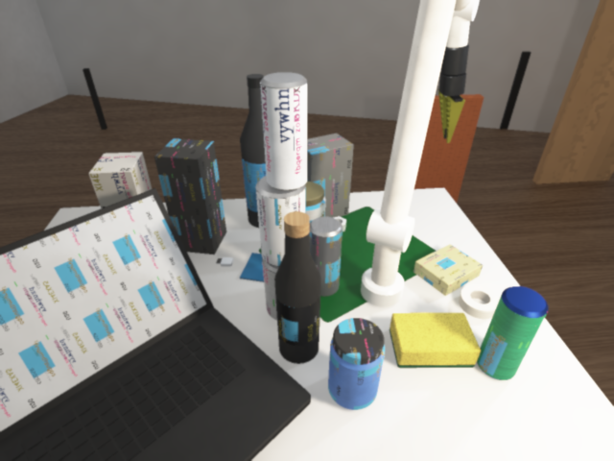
Of the box at [331, 171] and the laptop at [128, 350], the shallower in depth is the laptop.
Straight-line distance, the can at [326, 252] to the laptop at [128, 350]: 31.9 centimeters.
The depth of the can at [326, 252] is 61.5 centimeters.
The vector from the spot at [128, 253] to the box at [331, 171] has a length of 40.9 centimeters.
